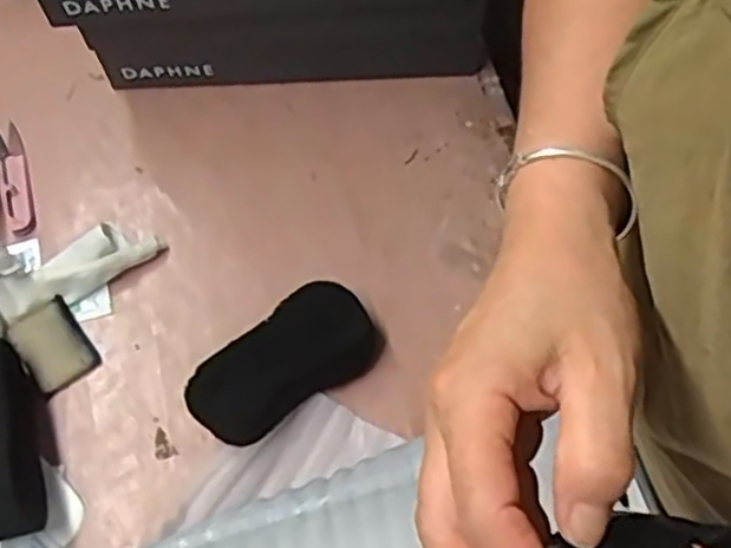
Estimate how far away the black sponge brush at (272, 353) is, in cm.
57.2
